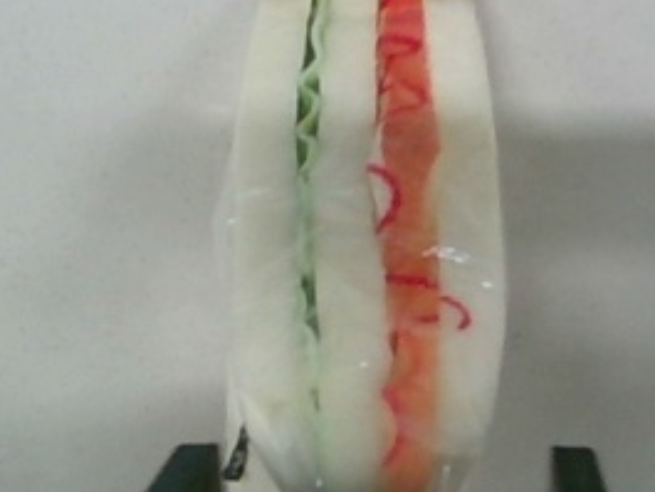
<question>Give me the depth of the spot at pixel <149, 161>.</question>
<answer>9.1 inches</answer>
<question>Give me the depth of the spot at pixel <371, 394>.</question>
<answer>6.1 inches</answer>
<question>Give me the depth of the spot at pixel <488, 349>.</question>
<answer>6.3 inches</answer>
